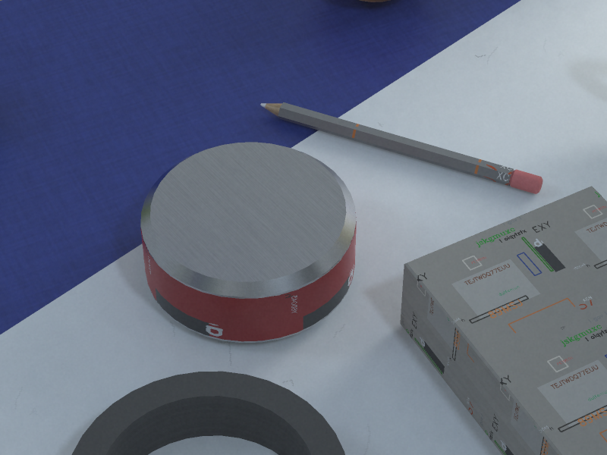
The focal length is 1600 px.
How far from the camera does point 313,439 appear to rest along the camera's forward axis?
0.56 meters

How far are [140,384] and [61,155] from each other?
135 mm

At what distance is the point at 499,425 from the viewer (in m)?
0.58

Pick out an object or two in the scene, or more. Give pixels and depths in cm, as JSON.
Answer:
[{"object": "pencil", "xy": [407, 147], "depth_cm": 69.4}]

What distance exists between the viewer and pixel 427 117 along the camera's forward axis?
716mm

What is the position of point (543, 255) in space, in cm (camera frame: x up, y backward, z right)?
(-1.1, -60.8, 9.1)

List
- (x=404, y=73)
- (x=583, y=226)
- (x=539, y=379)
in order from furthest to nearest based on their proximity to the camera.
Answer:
(x=404, y=73), (x=583, y=226), (x=539, y=379)

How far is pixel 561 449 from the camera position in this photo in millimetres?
546

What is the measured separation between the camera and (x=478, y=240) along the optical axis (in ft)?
2.01

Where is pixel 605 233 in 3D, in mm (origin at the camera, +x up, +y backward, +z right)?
(-2, -616, 116)

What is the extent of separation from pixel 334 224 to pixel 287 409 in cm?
8.4

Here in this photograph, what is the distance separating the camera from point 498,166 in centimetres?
68.4

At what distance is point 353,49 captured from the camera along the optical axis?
750mm

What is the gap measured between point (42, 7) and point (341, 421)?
0.28 meters

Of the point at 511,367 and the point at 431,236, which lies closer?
the point at 511,367

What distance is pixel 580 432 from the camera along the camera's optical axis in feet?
1.81

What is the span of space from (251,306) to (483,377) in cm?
9.2

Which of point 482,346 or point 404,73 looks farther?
point 404,73
